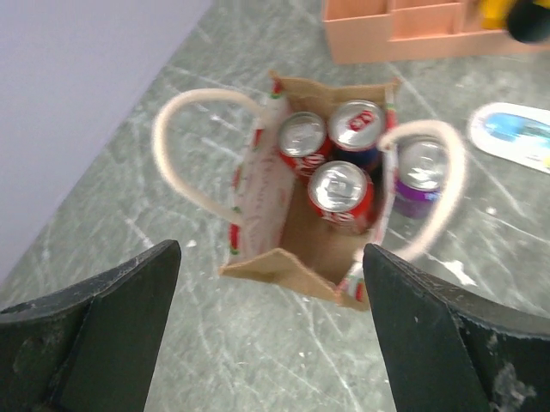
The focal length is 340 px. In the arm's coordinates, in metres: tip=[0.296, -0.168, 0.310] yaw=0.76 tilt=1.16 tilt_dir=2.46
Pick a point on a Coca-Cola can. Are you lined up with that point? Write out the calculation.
Coca-Cola can: pixel (304, 142)
Where the gripper would land if lowered vertically: (348, 285)
Offset right in the picture ≈ -0.027 m
Offset up in the picture ≈ 0.144 m
Picture right, in the arm's axes = (cos(yaw), sin(yaw)) = (cos(0.76), sin(0.76)) = (0.725, 0.689)
Picture up, in the arm's axes = (-sin(yaw), cos(yaw)) = (-0.689, 0.725)
Move = offset right * picture right + offset up * picture up = -0.027 * (0.725, 0.689) + 0.144 * (-0.689, 0.725) = (-0.119, 0.086) m
New position = tip + move = (0.296, -0.168) + (-0.119, 0.086) = (0.177, -0.082) m
Length of the move = sqrt((-0.119)^2 + 0.086^2) = 0.147 m
Lined up (within 0.02 m)? 0.147 >= 0.02, so no
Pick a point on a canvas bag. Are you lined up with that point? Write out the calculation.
Canvas bag: pixel (273, 208)
Where the gripper would land if lowered vertically: (348, 285)
Offset right in the picture ≈ -0.085 m
Offset up in the picture ≈ 0.095 m
Picture right, in the arm's axes = (cos(yaw), sin(yaw)) = (cos(0.76), sin(0.76)) = (0.725, 0.689)
Picture up, in the arm's axes = (-sin(yaw), cos(yaw)) = (-0.689, 0.725)
Move = offset right * picture right + offset up * picture up = -0.085 * (0.725, 0.689) + 0.095 * (-0.689, 0.725) = (-0.127, 0.010) m
New position = tip + move = (0.296, -0.168) + (-0.127, 0.010) = (0.169, -0.158) m
Length of the move = sqrt((-0.127)^2 + 0.010^2) = 0.127 m
Lined up (within 0.02 m)? 0.127 >= 0.02, so no
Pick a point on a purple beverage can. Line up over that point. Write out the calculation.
Purple beverage can: pixel (423, 158)
Where the gripper would land if lowered vertically: (348, 285)
Offset right in the picture ≈ 0.088 m
Offset up in the picture ≈ 0.111 m
Picture right, in the arm's axes = (cos(yaw), sin(yaw)) = (cos(0.76), sin(0.76)) = (0.725, 0.689)
Picture up, in the arm's axes = (-sin(yaw), cos(yaw)) = (-0.689, 0.725)
Move = offset right * picture right + offset up * picture up = 0.088 * (0.725, 0.689) + 0.111 * (-0.689, 0.725) = (-0.013, 0.141) m
New position = tip + move = (0.296, -0.168) + (-0.013, 0.141) = (0.283, -0.027) m
Length of the move = sqrt((-0.013)^2 + 0.141^2) = 0.142 m
Lined up before the move (within 0.02 m)? 0.142 >= 0.02, so no
